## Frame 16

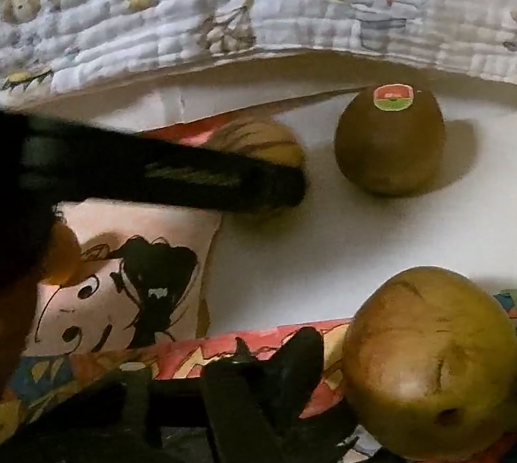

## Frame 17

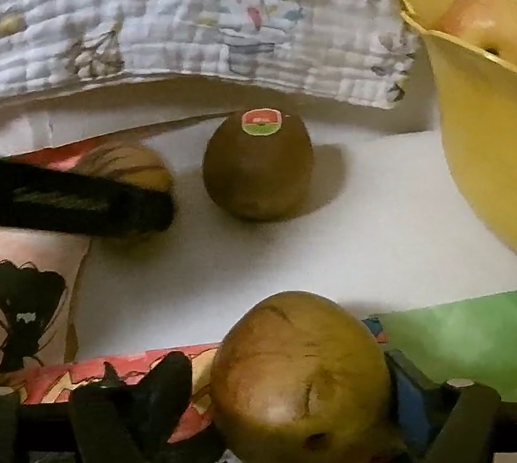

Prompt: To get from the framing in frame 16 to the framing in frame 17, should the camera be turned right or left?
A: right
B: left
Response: A

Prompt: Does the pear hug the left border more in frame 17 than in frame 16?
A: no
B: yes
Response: B

